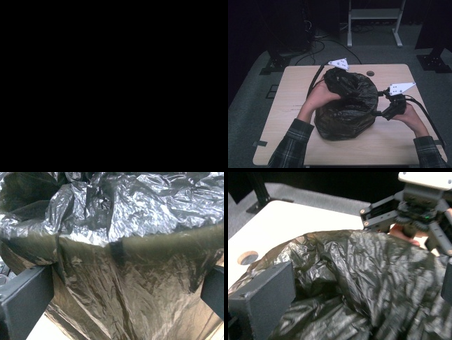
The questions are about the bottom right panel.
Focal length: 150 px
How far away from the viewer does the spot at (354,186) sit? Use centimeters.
122.1 cm

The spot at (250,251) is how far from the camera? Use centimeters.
42.2 cm

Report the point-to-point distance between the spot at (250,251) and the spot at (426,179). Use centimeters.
42.8 cm

